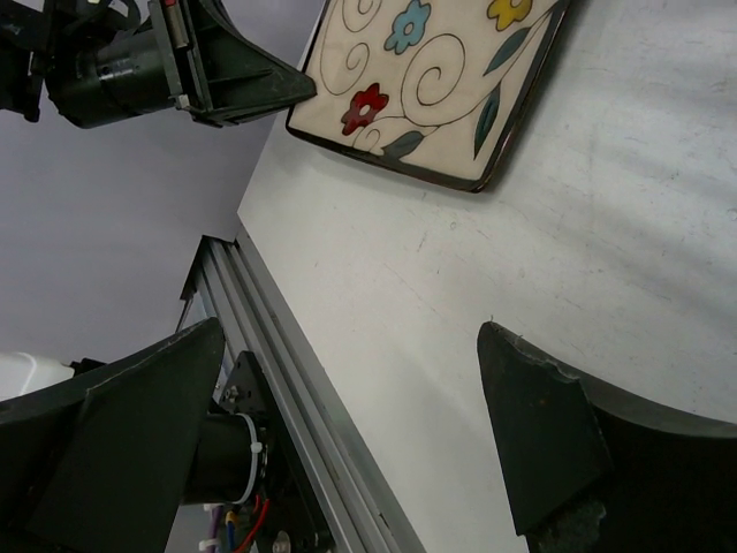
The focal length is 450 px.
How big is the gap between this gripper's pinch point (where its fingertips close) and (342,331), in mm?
162

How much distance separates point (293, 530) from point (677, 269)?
0.869 ft

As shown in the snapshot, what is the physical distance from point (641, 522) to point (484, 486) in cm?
14.4

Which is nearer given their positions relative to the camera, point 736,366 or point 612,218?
point 736,366

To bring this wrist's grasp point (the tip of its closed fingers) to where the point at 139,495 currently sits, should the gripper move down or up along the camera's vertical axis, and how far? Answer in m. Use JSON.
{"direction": "down", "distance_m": 0.030}

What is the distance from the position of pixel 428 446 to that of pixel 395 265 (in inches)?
4.25

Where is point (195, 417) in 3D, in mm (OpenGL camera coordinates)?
(-49, -38, -127)

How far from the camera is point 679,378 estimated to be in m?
0.15

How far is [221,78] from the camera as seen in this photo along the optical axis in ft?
1.12

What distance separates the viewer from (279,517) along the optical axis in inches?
12.04

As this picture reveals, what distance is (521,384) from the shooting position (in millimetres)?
111

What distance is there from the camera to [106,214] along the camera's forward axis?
1.690 feet

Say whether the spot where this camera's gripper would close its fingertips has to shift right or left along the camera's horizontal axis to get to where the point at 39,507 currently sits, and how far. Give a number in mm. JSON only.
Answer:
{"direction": "left", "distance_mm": 44}

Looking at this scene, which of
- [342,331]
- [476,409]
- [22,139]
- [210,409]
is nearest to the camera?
[476,409]

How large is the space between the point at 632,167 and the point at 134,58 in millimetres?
349

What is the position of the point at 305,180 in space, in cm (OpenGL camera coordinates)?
(-5.7, 9.3, -40.8)

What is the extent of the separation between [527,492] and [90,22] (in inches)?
16.92

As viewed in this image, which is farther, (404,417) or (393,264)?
(393,264)

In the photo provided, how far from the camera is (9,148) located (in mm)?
446

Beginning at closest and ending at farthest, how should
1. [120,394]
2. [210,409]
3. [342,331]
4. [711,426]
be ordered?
[711,426]
[120,394]
[342,331]
[210,409]

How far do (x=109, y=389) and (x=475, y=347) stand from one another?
0.545ft

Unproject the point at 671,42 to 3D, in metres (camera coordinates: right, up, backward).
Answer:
(0.118, 0.094, -0.174)

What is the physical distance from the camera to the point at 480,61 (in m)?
0.24

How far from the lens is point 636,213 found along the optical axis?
0.560ft

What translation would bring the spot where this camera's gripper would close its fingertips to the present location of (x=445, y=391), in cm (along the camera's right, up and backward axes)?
(4.5, -3.8, -7.7)

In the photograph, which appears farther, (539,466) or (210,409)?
(210,409)

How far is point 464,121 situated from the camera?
0.24 meters
